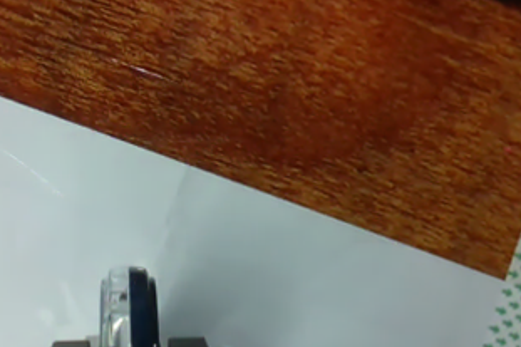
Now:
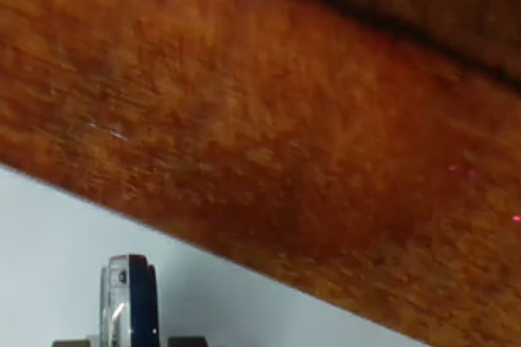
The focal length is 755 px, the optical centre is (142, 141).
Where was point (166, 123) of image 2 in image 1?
[149, 42]
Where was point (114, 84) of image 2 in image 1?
[96, 6]
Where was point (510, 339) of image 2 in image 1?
[496, 239]
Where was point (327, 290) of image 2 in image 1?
[313, 199]
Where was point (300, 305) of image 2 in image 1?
[287, 215]
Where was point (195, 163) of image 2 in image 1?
[179, 80]
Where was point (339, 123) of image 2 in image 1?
[320, 34]
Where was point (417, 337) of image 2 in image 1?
[404, 241]
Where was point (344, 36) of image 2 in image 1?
out of view
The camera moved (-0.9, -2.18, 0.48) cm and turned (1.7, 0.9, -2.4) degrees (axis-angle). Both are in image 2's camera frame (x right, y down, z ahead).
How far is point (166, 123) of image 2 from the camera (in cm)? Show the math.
In image 1: (149, 42)
Lens distortion: small
With the camera's turn undone = (149, 42) rotated by (-1.7, -0.9, 2.4) degrees = (141, 65)
Shift in y = 65 - 123 = -58 px
Pixels from centre = 65 - 141 = -76 px
Depth = (focal length * move down - pixels from centre * move ahead) / shift = (755 * (-2.18) - (-76) * 0.48) / (-58) = (-1645.9 - (-36.48)) / (-58) = -1609.42 / (-58) = 27.7 cm
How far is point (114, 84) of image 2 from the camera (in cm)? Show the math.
In image 1: (96, 6)
Lens distortion: small
With the camera's turn undone = (96, 6) rotated by (-1.7, -0.9, 2.4) degrees = (90, 27)
Shift in y = 27 - 84 = -57 px
Pixels from centre = 27 - 141 = -114 px
Depth = (focal length * move down - pixels from centre * move ahead) / shift = (755 * (-2.18) - (-114) * 0.48) / (-57) = (-1645.9 - (-54.72)) / (-57) = -1591.18 / (-57) = 27.9 cm
